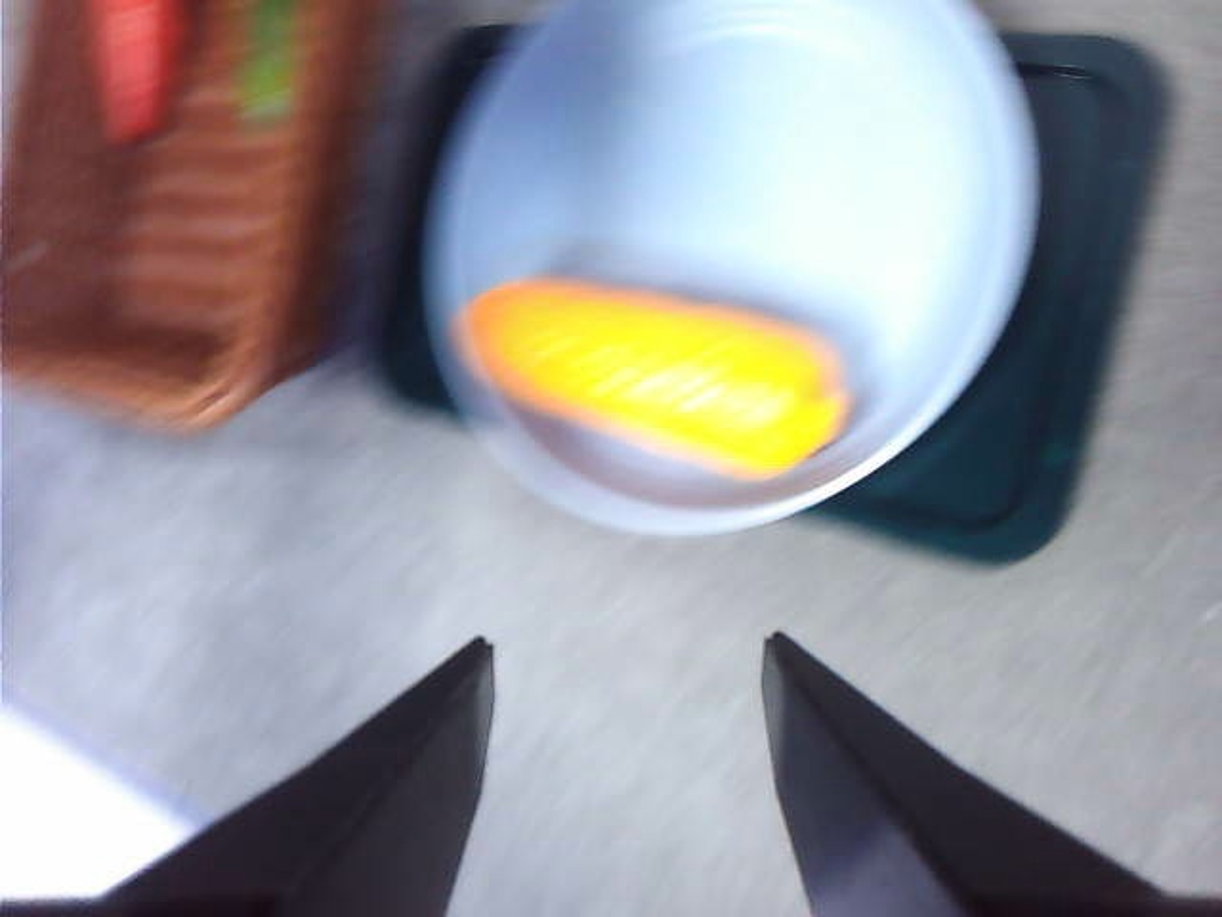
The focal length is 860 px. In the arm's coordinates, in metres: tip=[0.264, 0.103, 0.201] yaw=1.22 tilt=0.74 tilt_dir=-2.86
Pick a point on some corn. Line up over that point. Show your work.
Corn: at (728, 390)
Where the gripper would land: (881, 650)
Offset right in the image: about -0.029 m
Offset up in the image: about 0.074 m
Image right, in the arm's axes = (cos(yaw), sin(yaw)) = (cos(1.22), sin(1.22)) = (0.344, 0.939)
Image up, in the arm's axes = (-sin(yaw), cos(yaw)) = (-0.939, 0.344)
Move = offset right * image right + offset up * image up = -0.029 * (0.344, 0.939) + 0.074 * (-0.939, 0.344) = (-0.079, -0.002) m
Goal = tip + move = (0.264, 0.103) + (-0.079, -0.002) = (0.185, 0.101) m
Length of the move = sqrt((-0.079)^2 + (-0.002)^2) = 0.079 m
Lined up before the move (within 0.02 m)? 0.079 >= 0.02, so no
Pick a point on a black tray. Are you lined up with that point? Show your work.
Black tray: at (982, 488)
Where the gripper would land: (881, 650)
Offset right in the image: about 0.033 m
Offset up in the image: about 0.048 m
Image right, in the arm's axes = (cos(yaw), sin(yaw)) = (cos(1.22), sin(1.22)) = (0.344, 0.939)
Image up, in the arm's axes = (-sin(yaw), cos(yaw)) = (-0.939, 0.344)
Move = offset right * image right + offset up * image up = 0.033 * (0.344, 0.939) + 0.048 * (-0.939, 0.344) = (-0.034, 0.047) m
Goal = tip + move = (0.264, 0.103) + (-0.034, 0.047) = (0.230, 0.150) m
Length of the move = sqrt((-0.034)^2 + 0.047^2) = 0.058 m
Lined up (within 0.02 m)? 0.058 >= 0.02, so no
